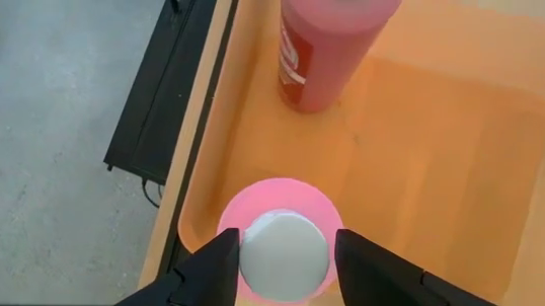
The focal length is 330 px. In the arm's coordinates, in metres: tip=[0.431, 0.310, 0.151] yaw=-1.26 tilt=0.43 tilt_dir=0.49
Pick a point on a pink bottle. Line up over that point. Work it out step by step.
Pink bottle: at (282, 252)
Where the gripper would land: (286, 243)
Error right in the picture ≈ -0.002 m
Error up in the picture ≈ -0.002 m
Picture right, in the arm's axes = (cos(yaw), sin(yaw)) = (cos(-1.26), sin(-1.26)) = (0.306, -0.952)
Picture up, in the arm's axes = (-sin(yaw), cos(yaw)) = (0.952, 0.306)
Move = error right × picture right + error up × picture up = -0.002 × (0.306, -0.952) + (-0.002) × (0.952, 0.306) = (-0.003, 0.001) m
New position = tip + move = (0.431, 0.310) + (-0.003, 0.001) = (0.428, 0.311) m
Distance to move = √((-0.003)² + 0.001²) = 0.003 m
Lined up before the move (within 0.02 m)? 0.003 < 0.02, so yes
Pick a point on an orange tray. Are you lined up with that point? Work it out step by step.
Orange tray: at (456, 132)
Where the gripper would land: (286, 243)
Error right in the picture ≈ 0.133 m
Error up in the picture ≈ 0.071 m
Picture right, in the arm's axes = (cos(yaw), sin(yaw)) = (cos(-1.26), sin(-1.26)) = (0.306, -0.952)
Picture up, in the arm's axes = (-sin(yaw), cos(yaw)) = (0.952, 0.306)
Move = error right × picture right + error up × picture up = 0.133 × (0.306, -0.952) + 0.071 × (0.952, 0.306) = (0.108, -0.105) m
New position = tip + move = (0.431, 0.310) + (0.108, -0.105) = (0.539, 0.205) m
Distance to move = √(0.108² + (-0.105)²) = 0.151 m
Lined up (within 0.02 m)? 0.151 ≥ 0.02, so no
